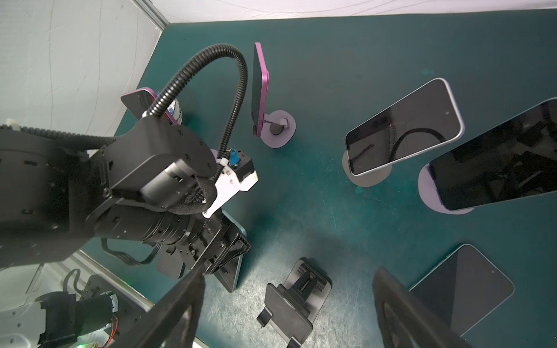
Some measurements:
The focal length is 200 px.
the move, not forward, that aims the claw at the black folding phone stand located at (294, 301) in centimetres? Digits only. Positive means left and up.
Answer:
[-1.1, -15.9]
How far does the arm still need to advance before the fingertips are even with the black folding phone stand located at (294, 301) in centimetres? Digits only.
Answer:
8.7
